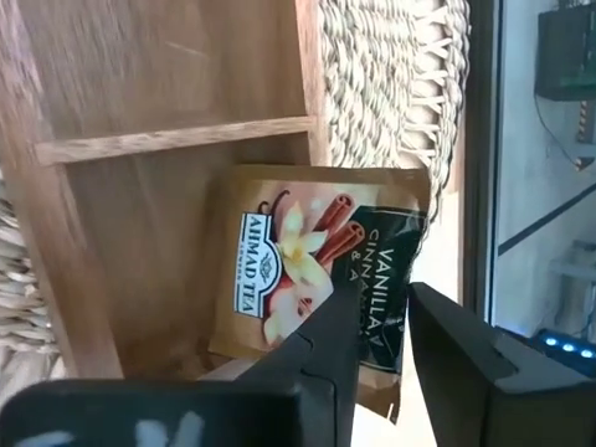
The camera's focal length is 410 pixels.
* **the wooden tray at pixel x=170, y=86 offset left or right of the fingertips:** 2.7 inches to the left.
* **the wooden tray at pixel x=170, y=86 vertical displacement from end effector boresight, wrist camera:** 2.1 inches up.
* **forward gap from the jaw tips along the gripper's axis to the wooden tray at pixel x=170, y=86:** 1.7 inches.
